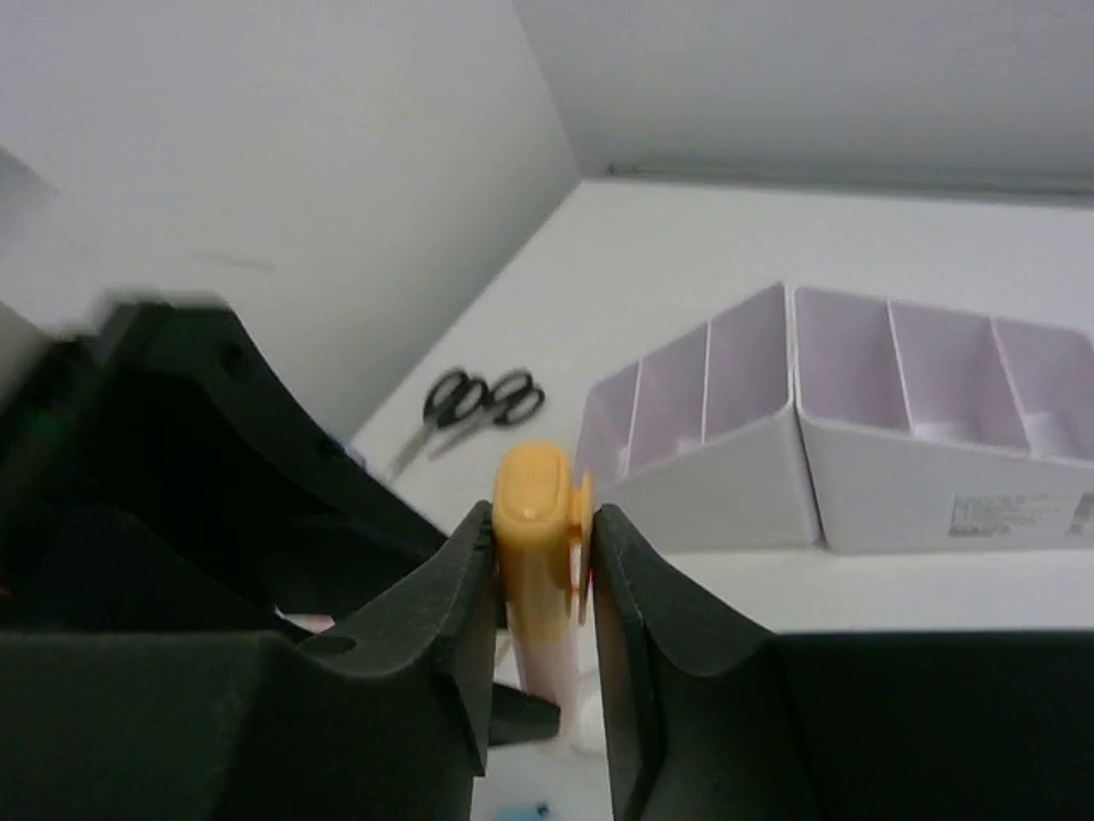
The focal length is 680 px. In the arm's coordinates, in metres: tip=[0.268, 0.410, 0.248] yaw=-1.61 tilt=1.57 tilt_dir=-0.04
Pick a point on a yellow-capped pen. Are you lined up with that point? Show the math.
Yellow-capped pen: at (541, 513)
Going straight down, the gripper lands at: (751, 790)
Error right in the image ≈ 0.009 m, after correcting for the viewing angle (in raw pixels, the point is left of the landing spot)
Error up in the image ≈ -0.014 m, after correcting for the viewing angle (in raw pixels, the point is above the landing spot)
Image right, in the arm's axes = (cos(yaw), sin(yaw)) = (cos(-1.61), sin(-1.61)) = (-0.039, -0.999)
Image up, in the arm's axes = (-sin(yaw), cos(yaw)) = (0.999, -0.039)
Move = error right · image right + error up · image up = 0.009 · (-0.039, -0.999) + (-0.014) · (0.999, -0.039) = (-0.014, -0.008) m
New position = tip + move = (0.268, 0.410) + (-0.014, -0.008) = (0.254, 0.402) m
Length of the move = √((-0.014)² + (-0.008)²) = 0.016 m
Lined up (within 0.02 m)? 0.016 < 0.02, so yes
